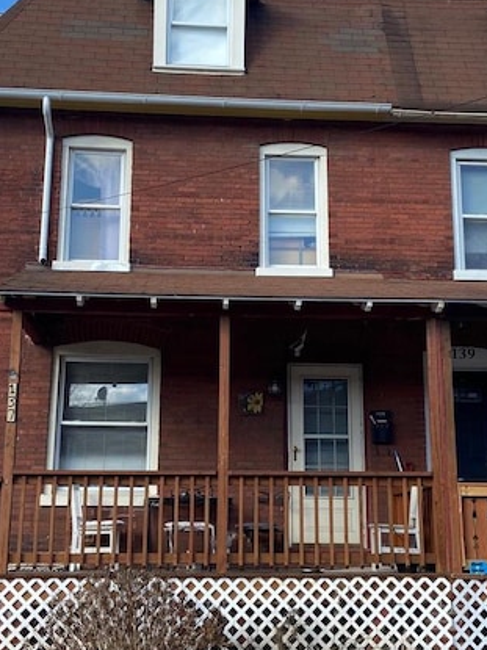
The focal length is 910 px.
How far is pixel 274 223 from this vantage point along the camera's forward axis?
37.7ft

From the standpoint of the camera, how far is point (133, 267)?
11098 millimetres

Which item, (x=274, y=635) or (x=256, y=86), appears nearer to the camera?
(x=274, y=635)

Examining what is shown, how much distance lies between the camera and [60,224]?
11189 mm

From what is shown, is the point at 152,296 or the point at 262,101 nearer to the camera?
the point at 152,296

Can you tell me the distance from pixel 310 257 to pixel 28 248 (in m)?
3.49

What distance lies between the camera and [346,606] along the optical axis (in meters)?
8.36

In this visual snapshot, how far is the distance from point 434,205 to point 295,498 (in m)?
4.43

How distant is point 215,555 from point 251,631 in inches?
30.4

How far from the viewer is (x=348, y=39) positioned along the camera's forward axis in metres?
12.7

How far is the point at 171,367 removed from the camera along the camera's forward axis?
10.9m

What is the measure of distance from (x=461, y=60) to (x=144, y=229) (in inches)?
200

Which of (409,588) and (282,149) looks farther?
(282,149)

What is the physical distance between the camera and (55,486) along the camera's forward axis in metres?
8.46

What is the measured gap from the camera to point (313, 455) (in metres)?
10.9

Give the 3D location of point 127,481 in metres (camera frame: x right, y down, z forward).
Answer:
(-1.12, 1.50, 8.76)

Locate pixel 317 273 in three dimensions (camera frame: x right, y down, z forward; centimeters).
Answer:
(91, -64, 1117)

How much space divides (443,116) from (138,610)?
295 inches

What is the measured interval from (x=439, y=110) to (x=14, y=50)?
18.2ft

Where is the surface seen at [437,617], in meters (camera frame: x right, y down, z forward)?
(1.79, 2.69, 8.37)

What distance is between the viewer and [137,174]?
11.4m
